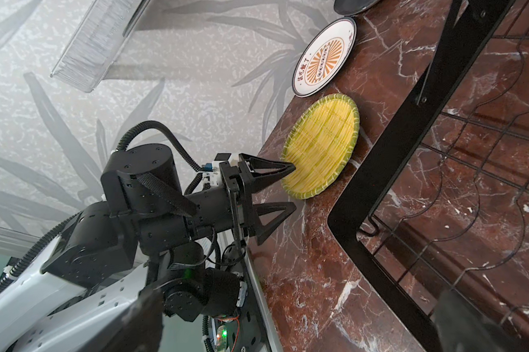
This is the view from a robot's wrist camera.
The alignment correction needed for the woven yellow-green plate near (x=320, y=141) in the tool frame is 37 mm to the right and 116 mm down.
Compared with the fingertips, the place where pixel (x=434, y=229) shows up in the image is higher.
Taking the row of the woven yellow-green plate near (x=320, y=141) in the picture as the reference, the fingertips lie below it.
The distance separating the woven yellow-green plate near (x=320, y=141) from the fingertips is 382 mm.
